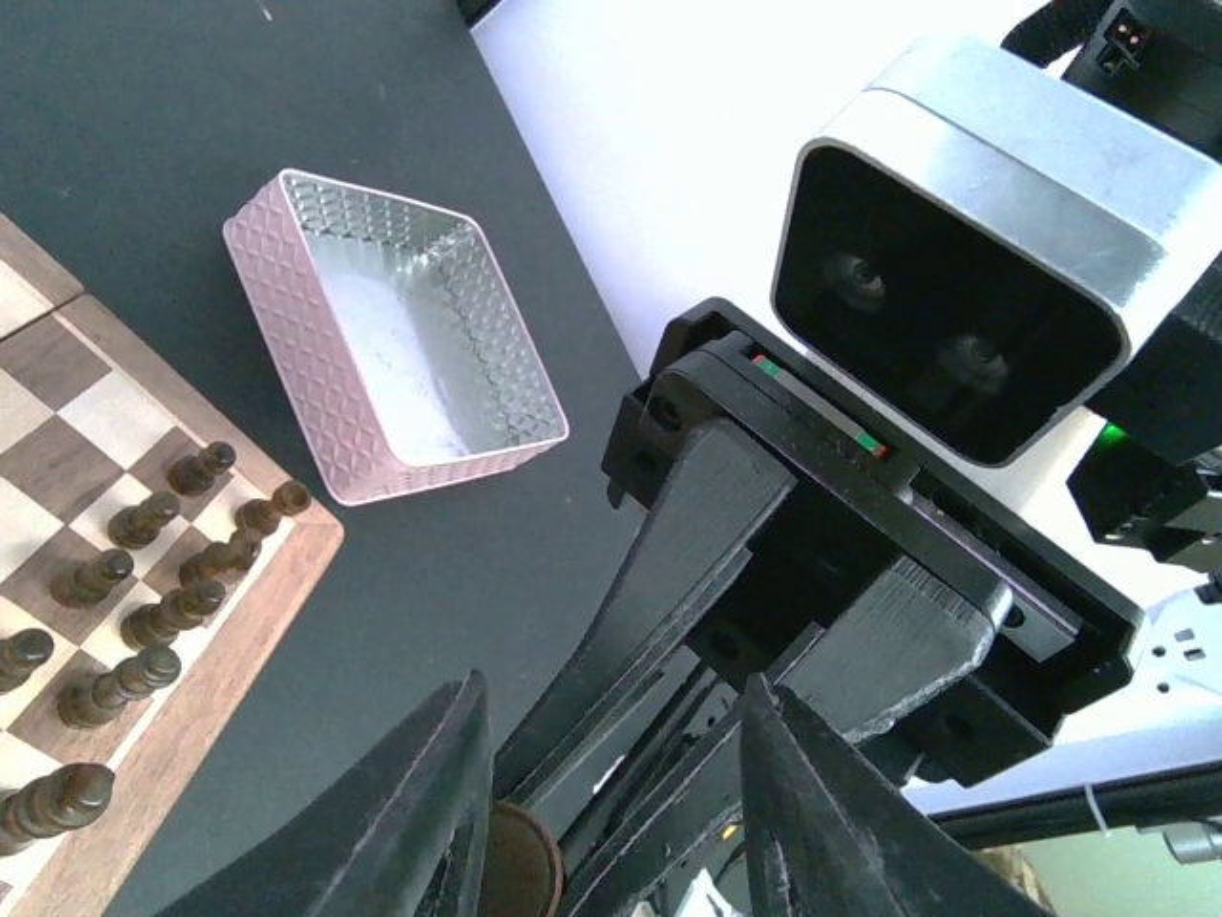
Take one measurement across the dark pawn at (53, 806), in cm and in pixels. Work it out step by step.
Actual size ≈ 1.4 cm
Edges: (43, 778), (64, 832)
Apparent size = sqrt((64 - 43)^2 + (832 - 778)^2) = 58 px
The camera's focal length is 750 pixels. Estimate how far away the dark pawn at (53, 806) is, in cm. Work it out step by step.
Distance = focal length * actual size / apparent size = 750 * 1.4 / 58 = 18.1 cm
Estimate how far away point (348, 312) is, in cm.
44.6
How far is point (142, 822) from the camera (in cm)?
23.7
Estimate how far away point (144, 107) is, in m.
0.384
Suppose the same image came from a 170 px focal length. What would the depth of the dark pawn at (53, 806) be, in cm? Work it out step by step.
Distance = focal length * actual size / apparent size = 170 * 1.4 / 58 = 4.1 cm
